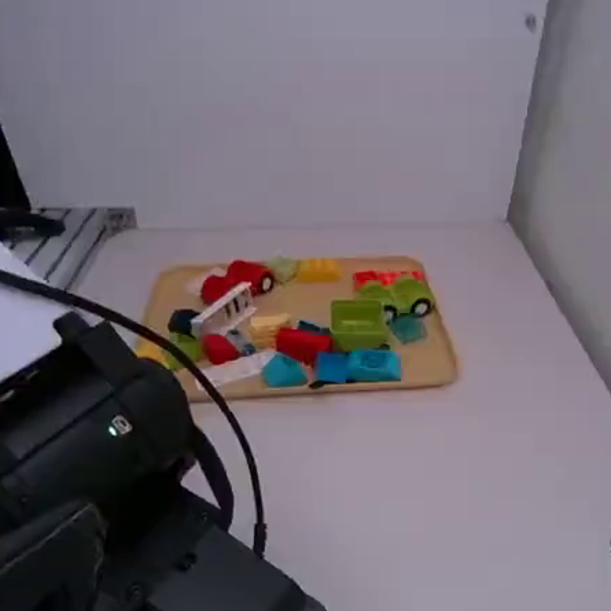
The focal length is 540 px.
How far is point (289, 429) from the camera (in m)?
0.560
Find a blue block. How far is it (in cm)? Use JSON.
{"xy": [367, 364], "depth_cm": 60.3}
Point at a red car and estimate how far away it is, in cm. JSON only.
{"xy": [257, 275], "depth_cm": 72.7}
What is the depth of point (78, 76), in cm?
74.2
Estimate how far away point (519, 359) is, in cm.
65.3
